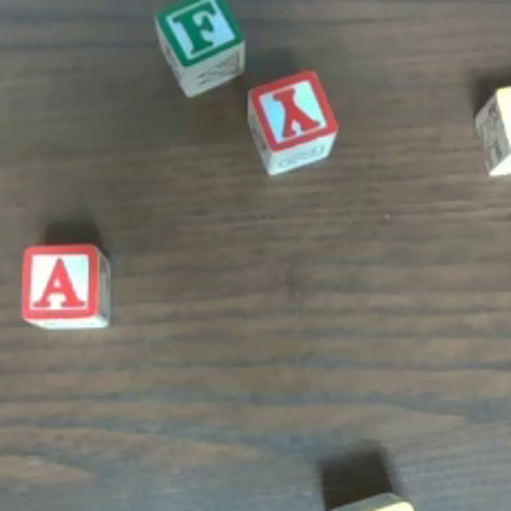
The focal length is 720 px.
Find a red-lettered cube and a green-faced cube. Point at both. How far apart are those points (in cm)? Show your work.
Red-lettered cube: pixel (67, 301), depth ≈ 28.6 cm
Green-faced cube: pixel (200, 29), depth ≈ 30.8 cm
Offset in the image plane ≈ 12.7 cm
Depth offset = 30.8 − 28.6 = 2.2 cm
Straight-line distance = √(offset in the image plane² + depth offset²) = √(12.7² + 2.2²) = 12.9 cm
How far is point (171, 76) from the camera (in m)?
0.337
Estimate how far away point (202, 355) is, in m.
0.313
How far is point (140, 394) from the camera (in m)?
0.310
